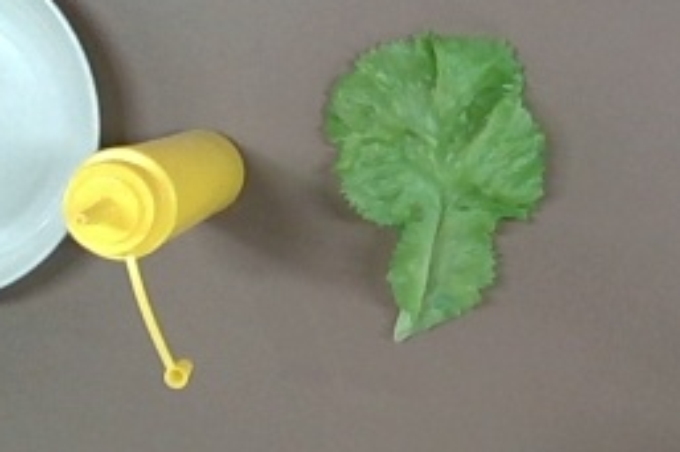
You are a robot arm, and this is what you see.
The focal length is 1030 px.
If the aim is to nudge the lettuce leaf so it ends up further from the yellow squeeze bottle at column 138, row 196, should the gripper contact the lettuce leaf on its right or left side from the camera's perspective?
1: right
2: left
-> 2
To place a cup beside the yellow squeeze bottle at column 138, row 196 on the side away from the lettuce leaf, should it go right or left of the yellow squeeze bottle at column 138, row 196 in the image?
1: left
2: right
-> 1
